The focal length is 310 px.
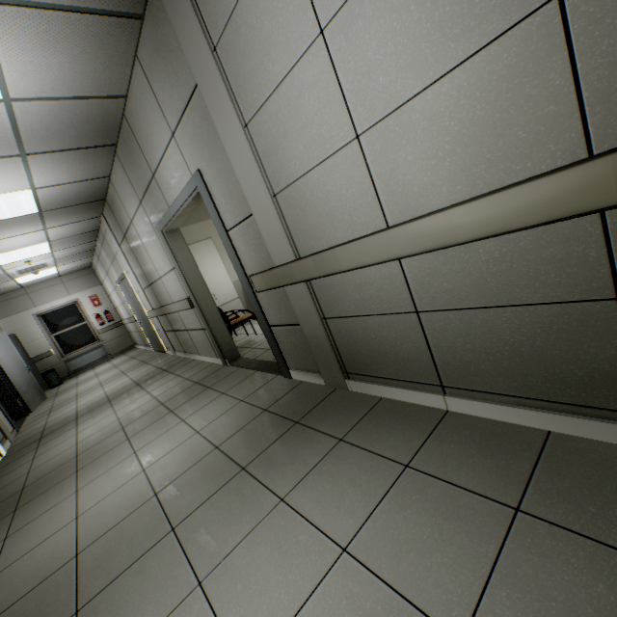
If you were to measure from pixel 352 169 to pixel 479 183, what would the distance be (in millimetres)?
653

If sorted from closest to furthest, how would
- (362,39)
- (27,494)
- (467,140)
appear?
(467,140)
(362,39)
(27,494)

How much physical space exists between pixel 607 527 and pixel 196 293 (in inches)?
169

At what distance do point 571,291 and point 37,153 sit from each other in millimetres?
5038

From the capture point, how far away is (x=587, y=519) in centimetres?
108

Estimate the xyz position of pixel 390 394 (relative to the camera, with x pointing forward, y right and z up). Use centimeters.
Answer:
(218, 58, -61)

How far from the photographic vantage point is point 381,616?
1.04 meters

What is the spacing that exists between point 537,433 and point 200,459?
2251mm

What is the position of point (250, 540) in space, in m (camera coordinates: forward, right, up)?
(1.54, -0.29, -1.16)

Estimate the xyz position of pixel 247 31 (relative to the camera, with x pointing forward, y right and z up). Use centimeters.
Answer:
(176, -35, 158)

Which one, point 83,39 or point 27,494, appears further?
point 27,494

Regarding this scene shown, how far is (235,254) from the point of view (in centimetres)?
293

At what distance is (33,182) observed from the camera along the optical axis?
4098 millimetres

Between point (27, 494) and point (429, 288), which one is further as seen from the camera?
point (27, 494)

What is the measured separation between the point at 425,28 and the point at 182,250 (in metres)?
3.79

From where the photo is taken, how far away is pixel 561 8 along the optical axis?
0.91 metres

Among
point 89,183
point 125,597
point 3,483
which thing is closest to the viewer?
point 125,597

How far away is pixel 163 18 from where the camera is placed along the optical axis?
226 centimetres

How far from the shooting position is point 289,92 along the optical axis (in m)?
1.73

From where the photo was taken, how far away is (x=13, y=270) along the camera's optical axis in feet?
24.4

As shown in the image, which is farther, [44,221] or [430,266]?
[44,221]

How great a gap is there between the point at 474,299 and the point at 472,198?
0.48 meters

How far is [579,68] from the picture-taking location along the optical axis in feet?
3.06
